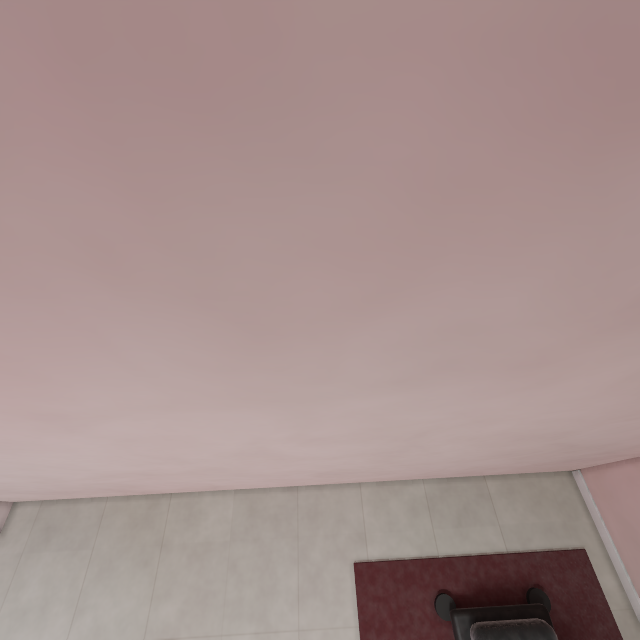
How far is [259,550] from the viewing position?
2.009m

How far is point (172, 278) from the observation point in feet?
1.089

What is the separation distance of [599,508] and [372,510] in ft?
4.892

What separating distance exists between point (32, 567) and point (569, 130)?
318.1 cm

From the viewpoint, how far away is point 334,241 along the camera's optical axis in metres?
0.299

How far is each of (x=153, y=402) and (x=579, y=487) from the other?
2848 mm

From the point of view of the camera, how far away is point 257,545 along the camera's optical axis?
2.024m

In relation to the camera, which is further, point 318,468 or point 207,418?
point 318,468

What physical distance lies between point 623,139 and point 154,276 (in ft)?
1.390

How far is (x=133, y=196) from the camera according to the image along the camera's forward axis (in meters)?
0.249

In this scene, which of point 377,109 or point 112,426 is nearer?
point 377,109

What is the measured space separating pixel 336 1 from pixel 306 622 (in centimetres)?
256.4

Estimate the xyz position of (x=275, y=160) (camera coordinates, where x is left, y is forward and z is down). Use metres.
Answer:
(0.033, 0.230, -0.119)

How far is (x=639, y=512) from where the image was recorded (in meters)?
1.781

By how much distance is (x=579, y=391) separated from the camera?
72.3 cm

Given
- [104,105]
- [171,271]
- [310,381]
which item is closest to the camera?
[104,105]

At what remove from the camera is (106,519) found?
6.929 ft

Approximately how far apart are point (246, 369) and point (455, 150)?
1.426 ft

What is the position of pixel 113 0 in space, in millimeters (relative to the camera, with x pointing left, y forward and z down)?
(105, 157, -163)

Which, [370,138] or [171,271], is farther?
[171,271]

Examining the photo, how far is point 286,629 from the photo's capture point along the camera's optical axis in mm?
1804

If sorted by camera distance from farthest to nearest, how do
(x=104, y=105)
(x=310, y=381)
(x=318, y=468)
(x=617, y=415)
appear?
(x=318, y=468), (x=617, y=415), (x=310, y=381), (x=104, y=105)

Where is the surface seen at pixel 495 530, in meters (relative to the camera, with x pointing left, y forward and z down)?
(-1.171, 2.055, 1.405)
